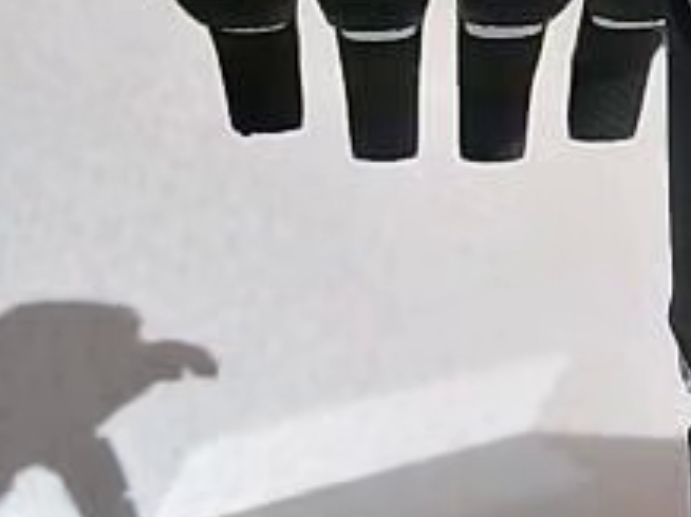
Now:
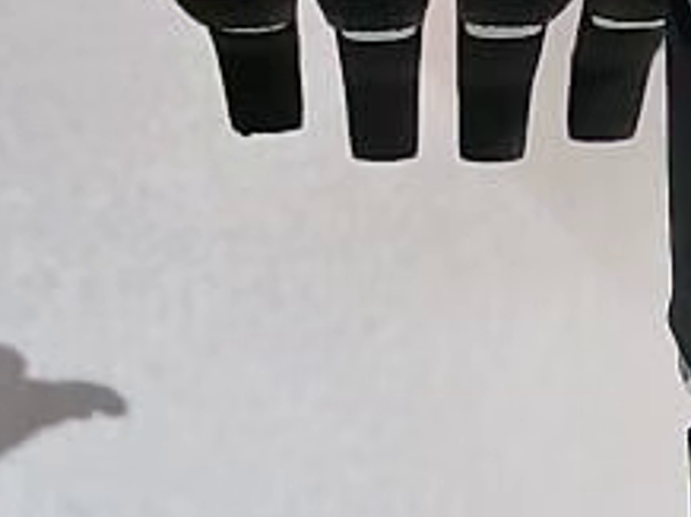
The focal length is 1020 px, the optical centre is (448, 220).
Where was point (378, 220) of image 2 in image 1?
out of view
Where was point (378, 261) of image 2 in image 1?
[149, 36]
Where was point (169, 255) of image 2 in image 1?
out of view
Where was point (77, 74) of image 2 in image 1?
out of view
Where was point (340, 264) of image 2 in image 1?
[107, 50]
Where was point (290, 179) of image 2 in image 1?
out of view
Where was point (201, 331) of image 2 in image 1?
out of view
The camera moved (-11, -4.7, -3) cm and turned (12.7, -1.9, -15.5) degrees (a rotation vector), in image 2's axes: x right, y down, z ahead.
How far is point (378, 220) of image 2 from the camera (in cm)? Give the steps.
In image 1: out of view, so can't triangulate
Depth by eye ≈ 76.8 cm
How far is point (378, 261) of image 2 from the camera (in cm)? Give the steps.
In image 1: (149, 36)
Lens distortion: small
With the camera's turn undone = (149, 36) rotated by (-12.7, 1.9, 15.5) degrees = (220, 196)
Shift in x = 220 − 378 = -158 px
Pixels from centre = 220 − 448 = -228 px
Depth = (focal length × move right − pixels from centre × move ahead) ÷ shift = (1020 × (-11) − (-228) × (-3)) ÷ (-158) = (-11220 − 684) ÷ (-158) = -11904 ÷ (-158) = 75.3 cm
